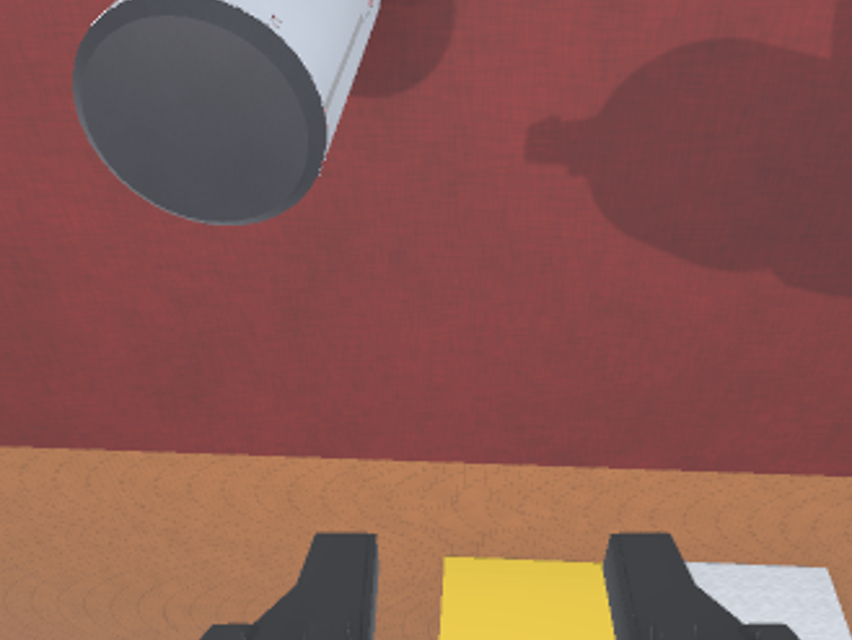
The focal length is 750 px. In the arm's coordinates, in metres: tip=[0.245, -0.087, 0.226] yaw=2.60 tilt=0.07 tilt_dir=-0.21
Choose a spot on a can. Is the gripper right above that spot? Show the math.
Can: pixel (234, 58)
Where the gripper would land: (499, 62)
Offset right in the picture ≈ -0.065 m
Offset up in the picture ≈ 0.051 m
Picture right, in the arm's axes = (cos(yaw), sin(yaw)) = (cos(2.60), sin(2.60)) = (-0.857, 0.516)
Picture up, in the arm's axes = (-sin(yaw), cos(yaw)) = (-0.516, -0.857)
Move = offset right · picture right + offset up · picture up = -0.065 · (-0.857, 0.516) + 0.051 · (-0.516, -0.857) = (0.029, -0.077) m
New position = tip + move = (0.245, -0.087) + (0.029, -0.077) = (0.274, -0.164) m
Length of the move = √(0.029² + (-0.077)²) = 0.082 m
Lined up (within 0.02 m)? 0.082 ≥ 0.02, so no
